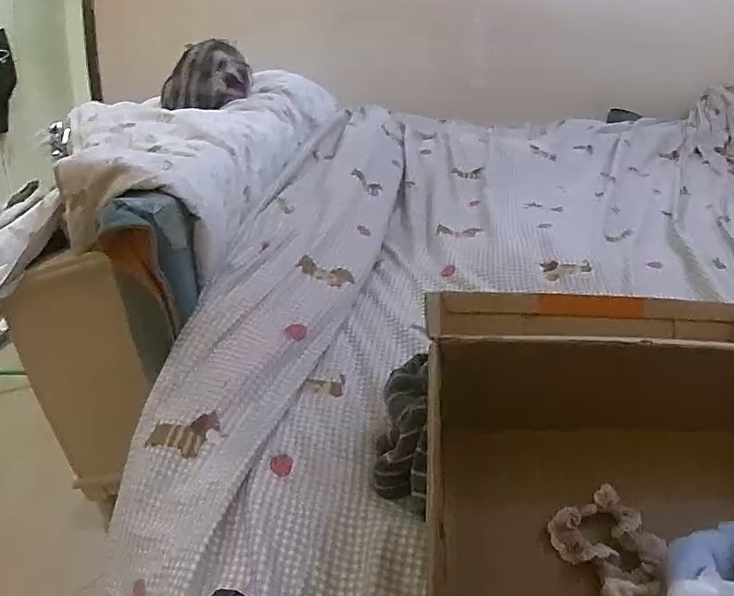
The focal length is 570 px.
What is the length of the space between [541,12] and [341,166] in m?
1.04

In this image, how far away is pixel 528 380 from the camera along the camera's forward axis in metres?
0.34

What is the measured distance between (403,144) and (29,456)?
122.7cm

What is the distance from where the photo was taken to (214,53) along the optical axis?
1.12 metres

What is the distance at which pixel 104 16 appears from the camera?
1.56m

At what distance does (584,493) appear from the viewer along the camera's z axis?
34.5 cm

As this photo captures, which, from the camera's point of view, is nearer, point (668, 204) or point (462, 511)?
point (462, 511)

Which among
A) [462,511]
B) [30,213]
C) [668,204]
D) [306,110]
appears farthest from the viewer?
[306,110]

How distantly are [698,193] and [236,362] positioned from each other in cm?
102.7

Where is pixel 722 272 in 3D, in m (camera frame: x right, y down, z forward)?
(0.512, -0.060, 0.723)

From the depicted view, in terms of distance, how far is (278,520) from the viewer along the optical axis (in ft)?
1.30

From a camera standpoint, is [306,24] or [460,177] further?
[306,24]

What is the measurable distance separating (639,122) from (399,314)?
48.71 inches

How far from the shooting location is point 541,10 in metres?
1.56

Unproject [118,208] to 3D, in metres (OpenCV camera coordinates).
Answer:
(-0.255, -0.101, 0.542)

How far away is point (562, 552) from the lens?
1.045 ft

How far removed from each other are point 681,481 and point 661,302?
7.44 inches

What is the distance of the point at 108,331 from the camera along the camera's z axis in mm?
830

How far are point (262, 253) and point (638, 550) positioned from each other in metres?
0.54

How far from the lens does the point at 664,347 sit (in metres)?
0.30

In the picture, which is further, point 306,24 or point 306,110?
point 306,24

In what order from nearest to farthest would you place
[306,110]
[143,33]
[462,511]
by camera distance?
1. [462,511]
2. [306,110]
3. [143,33]

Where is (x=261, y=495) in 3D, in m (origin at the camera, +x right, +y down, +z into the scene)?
(-0.085, 0.146, 0.414)
